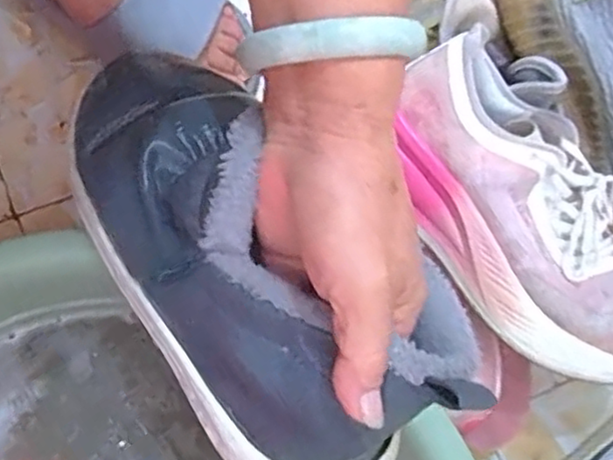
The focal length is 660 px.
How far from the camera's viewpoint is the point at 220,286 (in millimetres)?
297

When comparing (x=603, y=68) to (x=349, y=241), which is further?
(x=603, y=68)

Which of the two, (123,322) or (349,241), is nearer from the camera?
(349,241)

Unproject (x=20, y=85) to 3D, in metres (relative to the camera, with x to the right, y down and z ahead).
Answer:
(-0.254, -0.130, 0.558)

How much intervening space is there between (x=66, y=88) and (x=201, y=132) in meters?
0.291

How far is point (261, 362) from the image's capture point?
29.5cm

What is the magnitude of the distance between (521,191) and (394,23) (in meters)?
0.235

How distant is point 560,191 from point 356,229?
24.8cm

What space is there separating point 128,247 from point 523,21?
353 millimetres

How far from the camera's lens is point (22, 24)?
0.572m

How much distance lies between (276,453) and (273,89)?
0.162m

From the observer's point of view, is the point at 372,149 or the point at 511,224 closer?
the point at 372,149

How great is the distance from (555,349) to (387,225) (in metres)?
0.256

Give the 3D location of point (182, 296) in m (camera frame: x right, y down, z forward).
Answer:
(-0.059, 0.031, 0.311)

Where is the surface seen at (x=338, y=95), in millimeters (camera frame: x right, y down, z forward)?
(12, -51, 258)

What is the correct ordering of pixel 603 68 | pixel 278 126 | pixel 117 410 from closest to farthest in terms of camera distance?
pixel 278 126 < pixel 117 410 < pixel 603 68

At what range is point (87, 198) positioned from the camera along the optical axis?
35.5 centimetres

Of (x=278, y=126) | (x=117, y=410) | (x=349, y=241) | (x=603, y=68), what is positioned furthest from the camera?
(x=603, y=68)

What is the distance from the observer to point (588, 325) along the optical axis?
45.5 centimetres

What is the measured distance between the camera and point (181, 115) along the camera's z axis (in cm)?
34.5

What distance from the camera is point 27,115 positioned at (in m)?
0.551

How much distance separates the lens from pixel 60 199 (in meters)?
0.546

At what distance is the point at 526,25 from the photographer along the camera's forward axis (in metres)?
0.520
